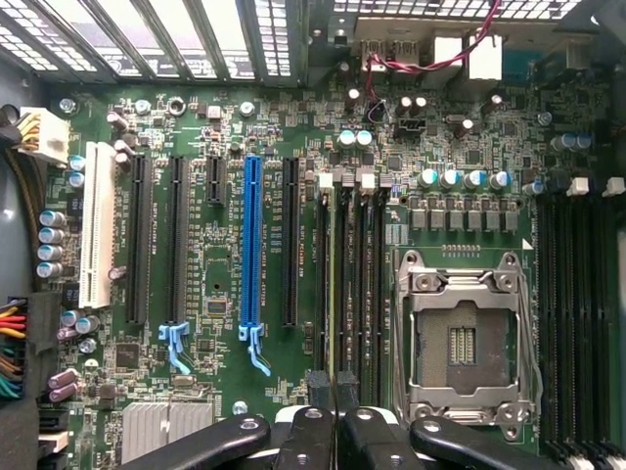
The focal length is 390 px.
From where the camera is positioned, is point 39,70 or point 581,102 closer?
point 39,70

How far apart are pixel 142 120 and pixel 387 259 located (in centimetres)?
15.8

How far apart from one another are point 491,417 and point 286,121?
19.8 cm

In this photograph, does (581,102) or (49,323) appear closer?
(49,323)

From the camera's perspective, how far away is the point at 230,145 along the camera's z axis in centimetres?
21.6

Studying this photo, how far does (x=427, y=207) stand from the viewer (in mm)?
216

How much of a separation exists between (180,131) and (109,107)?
0.043m

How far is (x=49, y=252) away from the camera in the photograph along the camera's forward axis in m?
0.201

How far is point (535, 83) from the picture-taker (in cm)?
22.2

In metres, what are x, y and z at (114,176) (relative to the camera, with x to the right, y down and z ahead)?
(-0.108, -0.035, 0.210)

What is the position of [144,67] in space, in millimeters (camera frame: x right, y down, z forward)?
(-88, -91, 201)

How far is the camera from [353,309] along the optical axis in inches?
8.27

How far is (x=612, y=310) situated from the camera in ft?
0.708

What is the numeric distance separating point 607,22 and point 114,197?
0.852 feet

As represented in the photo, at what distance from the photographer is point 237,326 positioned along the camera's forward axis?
0.210 m

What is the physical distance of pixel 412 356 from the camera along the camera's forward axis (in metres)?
0.209

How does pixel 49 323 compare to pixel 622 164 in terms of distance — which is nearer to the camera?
pixel 49 323

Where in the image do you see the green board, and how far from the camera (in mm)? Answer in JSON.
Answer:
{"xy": [220, 255], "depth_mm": 212}
